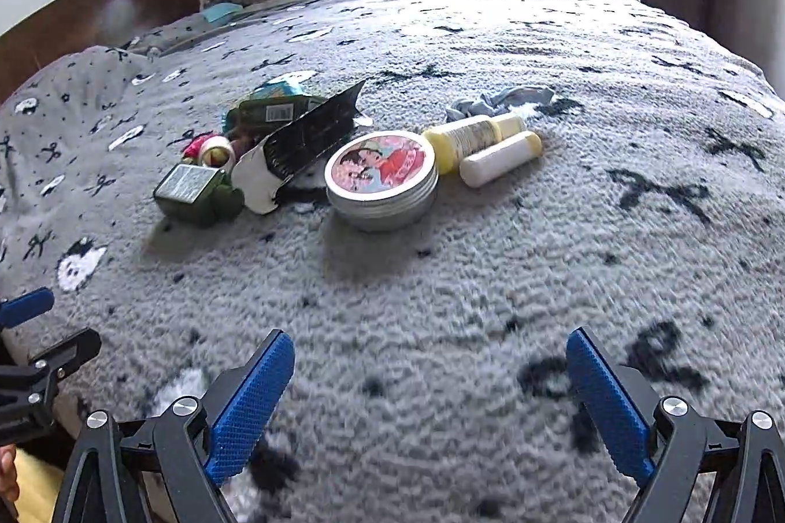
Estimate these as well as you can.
Depth reading at the round tin?

~19.8 cm

is the round tin thinner than 20 cm across

yes

Say which is nearer to the lens: the white tube at (490, 163) or the grey cloth at (429, 463).

the grey cloth

